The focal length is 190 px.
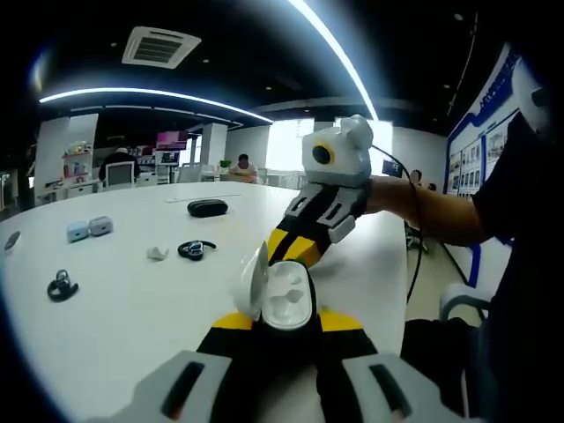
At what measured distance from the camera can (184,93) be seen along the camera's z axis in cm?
288.4

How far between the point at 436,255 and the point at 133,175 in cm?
443.4

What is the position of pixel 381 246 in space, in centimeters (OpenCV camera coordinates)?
(16.2, 4.1, 28.9)

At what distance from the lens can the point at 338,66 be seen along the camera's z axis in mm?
2139

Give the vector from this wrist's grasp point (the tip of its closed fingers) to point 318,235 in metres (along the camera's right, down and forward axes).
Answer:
(0.033, -0.038, 0.049)

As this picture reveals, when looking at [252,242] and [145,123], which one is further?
[145,123]

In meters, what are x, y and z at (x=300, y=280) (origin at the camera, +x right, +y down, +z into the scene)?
(0.008, 0.034, 0.104)

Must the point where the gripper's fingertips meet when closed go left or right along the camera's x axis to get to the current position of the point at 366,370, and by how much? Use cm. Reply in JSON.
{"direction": "right", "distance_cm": 3.1}

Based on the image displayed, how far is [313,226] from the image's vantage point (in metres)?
0.18

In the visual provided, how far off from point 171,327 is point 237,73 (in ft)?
12.36

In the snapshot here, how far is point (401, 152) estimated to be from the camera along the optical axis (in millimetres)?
3593

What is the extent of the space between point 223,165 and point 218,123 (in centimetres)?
282.0

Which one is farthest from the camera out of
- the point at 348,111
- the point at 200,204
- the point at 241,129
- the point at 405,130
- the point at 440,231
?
the point at 241,129

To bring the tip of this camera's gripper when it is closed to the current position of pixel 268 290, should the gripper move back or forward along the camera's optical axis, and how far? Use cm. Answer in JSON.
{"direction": "back", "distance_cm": 3.0}

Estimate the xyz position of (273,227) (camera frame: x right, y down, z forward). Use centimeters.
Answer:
(-2.3, 1.0, 33.0)

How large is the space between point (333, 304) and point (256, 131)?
6400mm

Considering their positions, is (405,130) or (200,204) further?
(405,130)

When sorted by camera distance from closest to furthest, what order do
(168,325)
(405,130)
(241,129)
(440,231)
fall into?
(168,325) < (440,231) < (405,130) < (241,129)

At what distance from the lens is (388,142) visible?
3684 mm

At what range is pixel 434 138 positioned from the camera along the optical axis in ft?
10.08

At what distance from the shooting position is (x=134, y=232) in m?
0.23

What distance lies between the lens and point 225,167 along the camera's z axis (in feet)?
12.93

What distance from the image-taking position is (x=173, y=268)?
0.536 ft

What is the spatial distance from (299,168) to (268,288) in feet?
17.36

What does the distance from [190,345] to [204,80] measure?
406.1 centimetres

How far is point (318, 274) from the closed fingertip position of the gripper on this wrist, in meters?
0.08

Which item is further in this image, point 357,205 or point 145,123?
point 145,123
